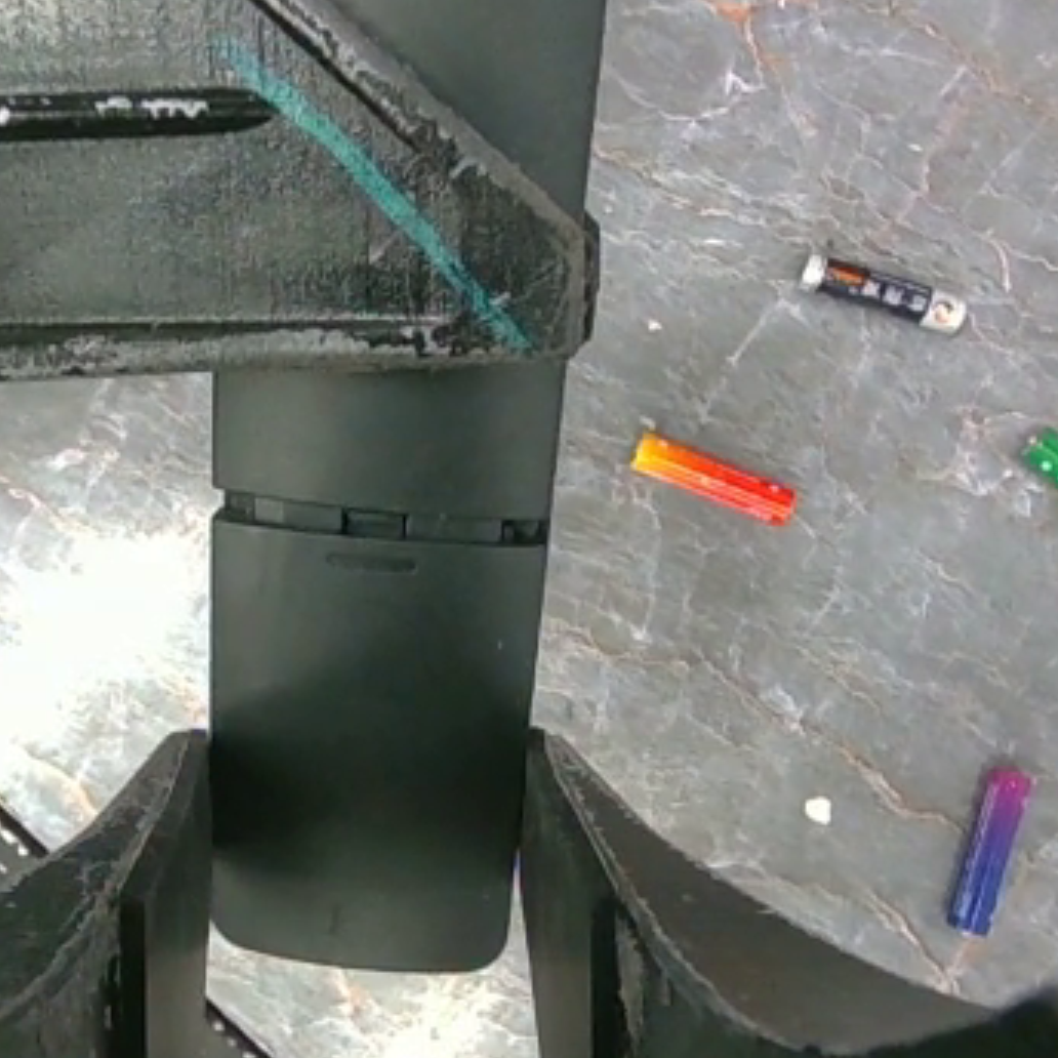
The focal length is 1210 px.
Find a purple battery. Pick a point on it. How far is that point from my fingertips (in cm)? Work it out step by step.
Where the fingertips would meet: pixel (367, 761), depth ≈ 14.9 cm
Purple battery: pixel (1001, 804), depth ≈ 30.7 cm
Ahead = object depth - fingertip depth = 30.7 - 14.9 = 15.8 cm
Right of the fingertips ≈ 16.0 cm
Down from the fingertips ≈ 3.1 cm
Straight-line distance = √(ahead² + right² + down²) = √(15.8² + 16.0² + 3.1²) = 22.7 cm
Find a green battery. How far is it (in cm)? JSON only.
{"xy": [1050, 456], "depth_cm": 30.6}
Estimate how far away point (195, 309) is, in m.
0.118
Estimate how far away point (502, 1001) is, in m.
0.324
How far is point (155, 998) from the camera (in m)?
0.093
